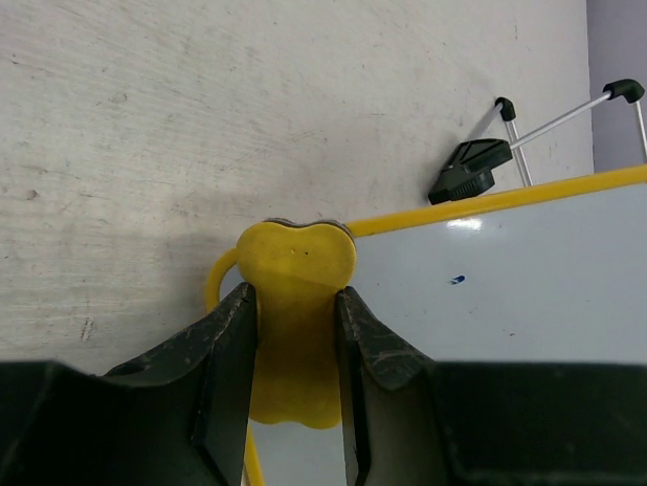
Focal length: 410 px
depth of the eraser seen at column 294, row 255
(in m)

0.136

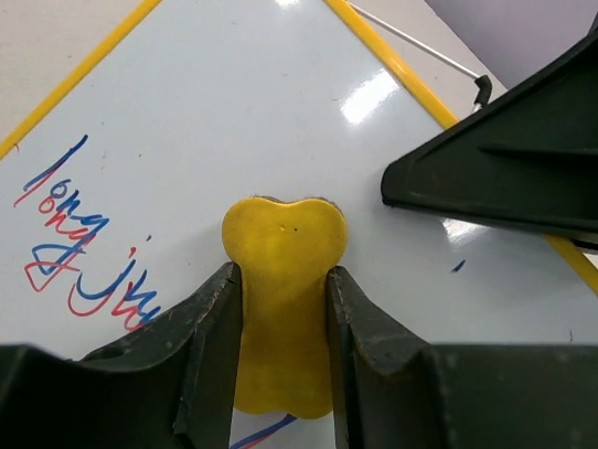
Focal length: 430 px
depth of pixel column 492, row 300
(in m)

0.143

